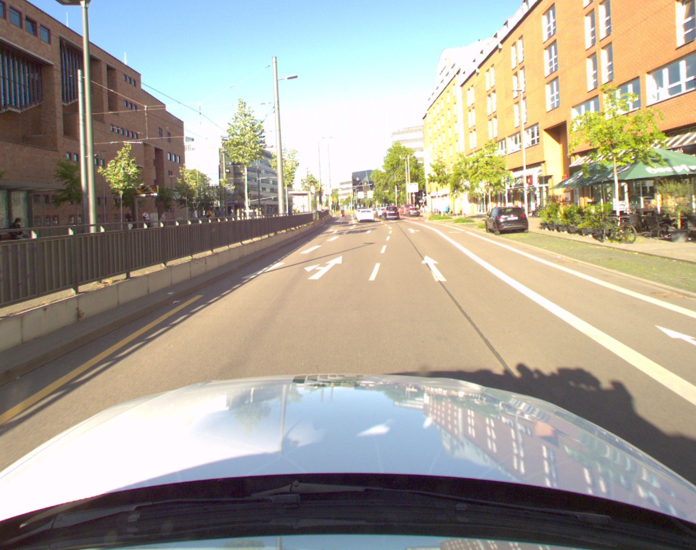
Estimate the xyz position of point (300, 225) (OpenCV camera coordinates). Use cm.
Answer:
(-316, -326, 2795)

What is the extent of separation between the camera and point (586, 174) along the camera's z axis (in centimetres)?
2086

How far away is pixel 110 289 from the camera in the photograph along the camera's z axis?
6618 millimetres

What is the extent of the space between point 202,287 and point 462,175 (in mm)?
33783

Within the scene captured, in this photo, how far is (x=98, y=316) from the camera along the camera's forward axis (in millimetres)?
6230

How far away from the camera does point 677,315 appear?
6868 mm

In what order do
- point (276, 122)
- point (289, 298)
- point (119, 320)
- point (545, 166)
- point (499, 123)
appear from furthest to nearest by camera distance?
1. point (499, 123)
2. point (545, 166)
3. point (276, 122)
4. point (289, 298)
5. point (119, 320)

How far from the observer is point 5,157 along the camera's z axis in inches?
1298

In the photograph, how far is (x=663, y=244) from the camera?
582 inches

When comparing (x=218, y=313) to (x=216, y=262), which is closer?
(x=218, y=313)

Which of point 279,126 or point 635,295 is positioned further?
point 279,126

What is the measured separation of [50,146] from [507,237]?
137ft

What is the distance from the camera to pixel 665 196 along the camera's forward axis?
15.0 metres

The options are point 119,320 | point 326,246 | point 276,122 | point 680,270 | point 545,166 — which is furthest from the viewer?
point 545,166

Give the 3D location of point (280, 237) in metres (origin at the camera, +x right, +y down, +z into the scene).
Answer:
(-3.28, -1.78, 20.43)

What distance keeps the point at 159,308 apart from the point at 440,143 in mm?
73512

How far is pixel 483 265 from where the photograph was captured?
12.7 meters

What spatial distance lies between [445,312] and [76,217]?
46818 millimetres

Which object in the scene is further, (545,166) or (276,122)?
(545,166)

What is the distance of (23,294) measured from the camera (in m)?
4.97

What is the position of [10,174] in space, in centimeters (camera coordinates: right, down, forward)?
(-2828, -820, 3359)

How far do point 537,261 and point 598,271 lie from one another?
2.19 m

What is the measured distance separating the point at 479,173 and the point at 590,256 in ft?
57.8
